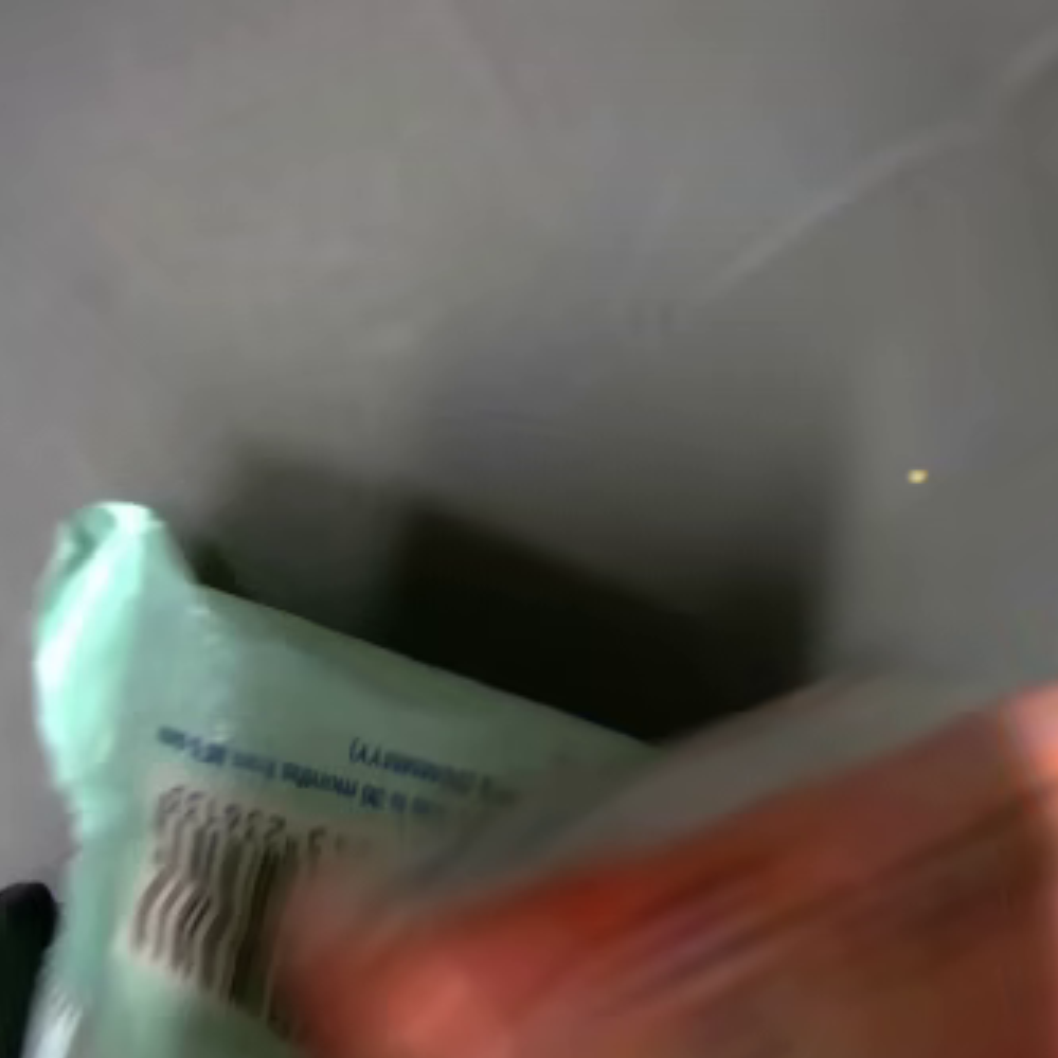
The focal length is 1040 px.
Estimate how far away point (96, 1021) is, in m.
0.082
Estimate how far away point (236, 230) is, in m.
0.095
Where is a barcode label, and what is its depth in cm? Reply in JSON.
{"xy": [233, 853], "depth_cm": 8.5}
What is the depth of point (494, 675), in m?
0.107
